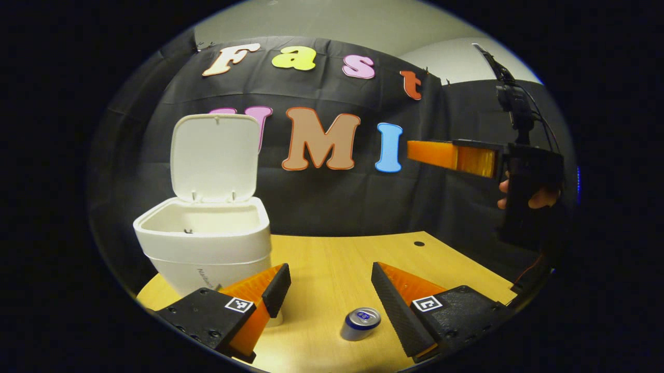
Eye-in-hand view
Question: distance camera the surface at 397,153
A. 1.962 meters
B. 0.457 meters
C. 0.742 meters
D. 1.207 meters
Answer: C

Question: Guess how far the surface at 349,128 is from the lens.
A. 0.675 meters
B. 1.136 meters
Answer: A

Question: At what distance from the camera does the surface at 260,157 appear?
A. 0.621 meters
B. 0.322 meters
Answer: A

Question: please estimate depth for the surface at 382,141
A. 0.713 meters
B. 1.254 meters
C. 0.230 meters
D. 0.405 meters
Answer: A

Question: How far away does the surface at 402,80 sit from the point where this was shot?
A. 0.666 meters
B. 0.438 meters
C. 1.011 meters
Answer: A

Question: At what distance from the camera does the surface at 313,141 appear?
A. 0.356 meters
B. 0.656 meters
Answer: B

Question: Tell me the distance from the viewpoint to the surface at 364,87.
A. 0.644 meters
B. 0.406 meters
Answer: A

